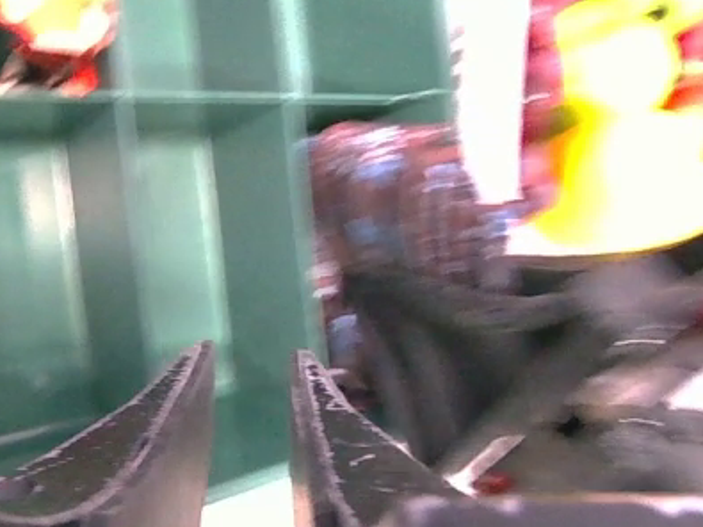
In the gripper's forward direction, the gap from the tips to the tray at pixel [13, 294] measures 7.2 cm.
For the fingers to line up with the tray at pixel [13, 294], the hand should shift 8.9 cm left.
